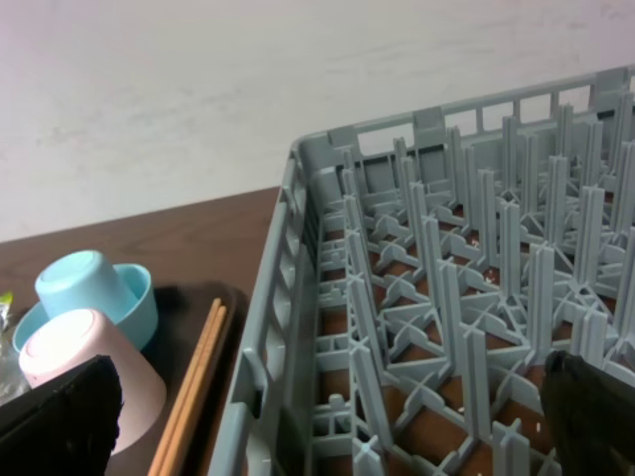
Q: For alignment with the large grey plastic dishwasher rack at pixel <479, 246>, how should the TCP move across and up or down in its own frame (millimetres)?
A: right: 139 mm, down: 96 mm
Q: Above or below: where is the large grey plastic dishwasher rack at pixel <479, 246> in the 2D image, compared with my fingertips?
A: above
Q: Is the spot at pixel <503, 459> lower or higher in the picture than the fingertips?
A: lower
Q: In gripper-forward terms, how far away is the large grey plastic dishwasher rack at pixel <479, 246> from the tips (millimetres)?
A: 274 mm
